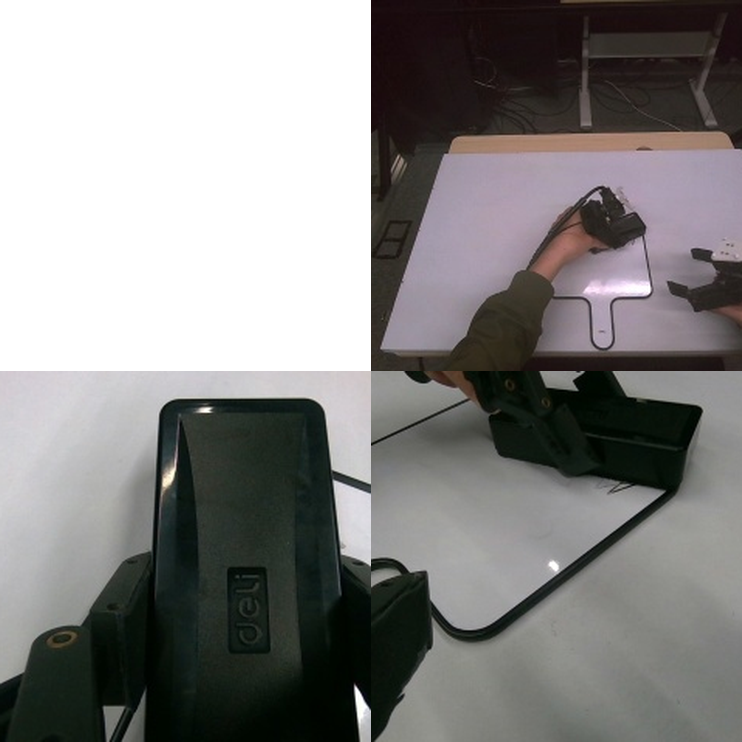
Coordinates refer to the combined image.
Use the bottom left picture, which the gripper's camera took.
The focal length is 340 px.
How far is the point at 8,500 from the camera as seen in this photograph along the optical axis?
0.144 m

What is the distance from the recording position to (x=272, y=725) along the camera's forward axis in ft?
0.228

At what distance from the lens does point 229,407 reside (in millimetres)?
90

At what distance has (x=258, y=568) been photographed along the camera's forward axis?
8.0 centimetres

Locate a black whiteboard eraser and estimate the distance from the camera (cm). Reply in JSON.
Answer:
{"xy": [243, 557], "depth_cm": 8.1}

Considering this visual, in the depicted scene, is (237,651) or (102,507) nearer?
(237,651)

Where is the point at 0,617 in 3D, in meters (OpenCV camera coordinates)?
(-0.069, 0.023, 0.131)

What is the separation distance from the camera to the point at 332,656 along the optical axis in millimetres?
73

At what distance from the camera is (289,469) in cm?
8.5

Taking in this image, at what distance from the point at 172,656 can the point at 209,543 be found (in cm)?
2.8

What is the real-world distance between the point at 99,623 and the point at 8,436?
12.2 cm

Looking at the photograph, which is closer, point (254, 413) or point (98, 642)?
point (98, 642)

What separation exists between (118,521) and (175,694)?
3.12 inches

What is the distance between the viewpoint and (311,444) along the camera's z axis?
0.283 feet

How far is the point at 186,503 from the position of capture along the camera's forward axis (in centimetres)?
8.5

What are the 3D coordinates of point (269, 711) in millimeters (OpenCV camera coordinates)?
(18, 33, 70)

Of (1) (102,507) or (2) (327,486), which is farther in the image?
(1) (102,507)

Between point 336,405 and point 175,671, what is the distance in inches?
4.99
